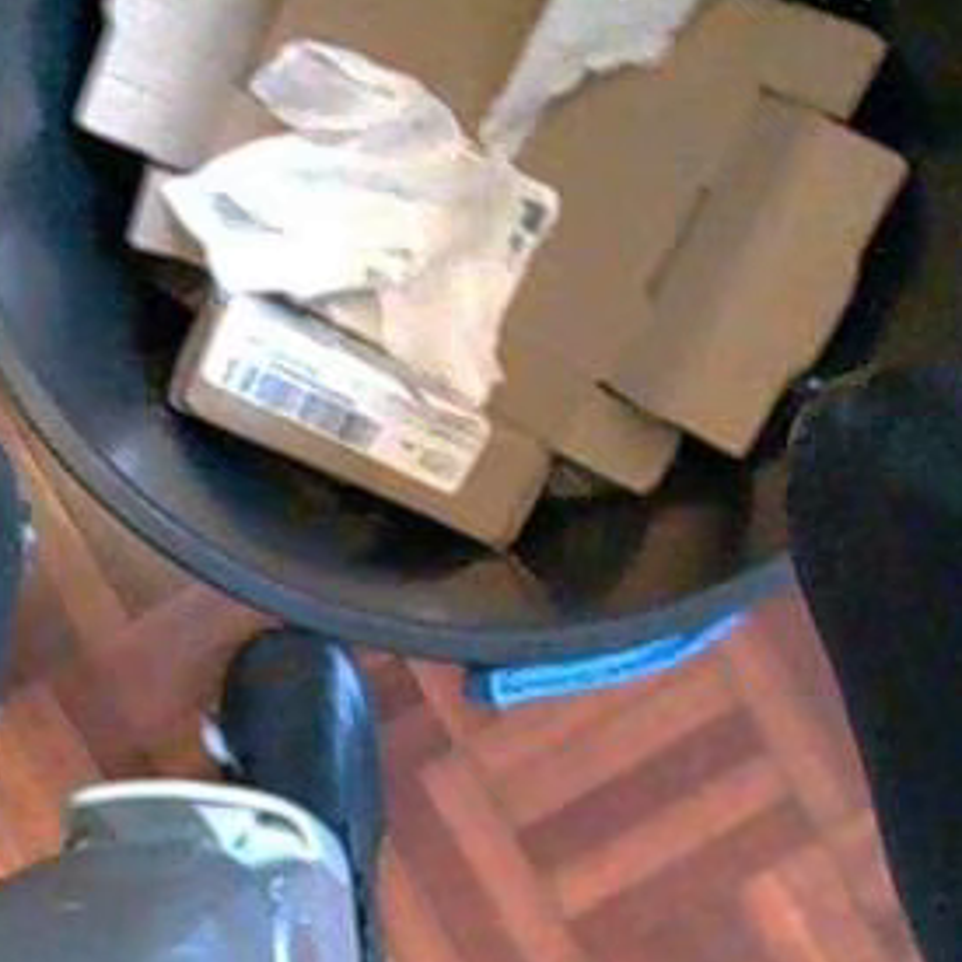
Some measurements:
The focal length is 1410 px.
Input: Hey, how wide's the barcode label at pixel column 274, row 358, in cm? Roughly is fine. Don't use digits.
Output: Three centimetres
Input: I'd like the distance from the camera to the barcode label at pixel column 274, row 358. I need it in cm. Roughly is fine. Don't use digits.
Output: Forty-seven centimetres
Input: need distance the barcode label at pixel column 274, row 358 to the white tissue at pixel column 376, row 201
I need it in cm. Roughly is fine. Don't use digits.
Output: Six centimetres
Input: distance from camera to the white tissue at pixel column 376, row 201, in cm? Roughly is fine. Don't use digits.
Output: Forty-seven centimetres
